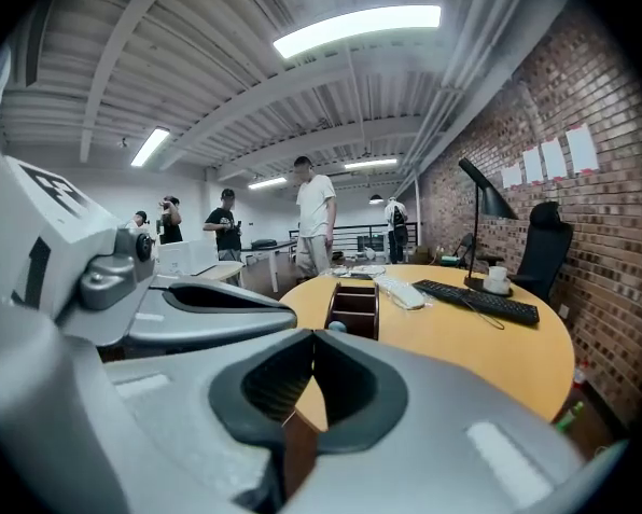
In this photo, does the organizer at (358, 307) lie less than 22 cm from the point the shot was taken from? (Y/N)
N
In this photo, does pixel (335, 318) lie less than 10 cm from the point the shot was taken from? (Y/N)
N
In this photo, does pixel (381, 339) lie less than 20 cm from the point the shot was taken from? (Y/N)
N
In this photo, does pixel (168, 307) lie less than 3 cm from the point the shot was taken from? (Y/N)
N
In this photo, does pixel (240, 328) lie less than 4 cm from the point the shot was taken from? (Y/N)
N
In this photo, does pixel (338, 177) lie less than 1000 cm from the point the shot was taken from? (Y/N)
Y
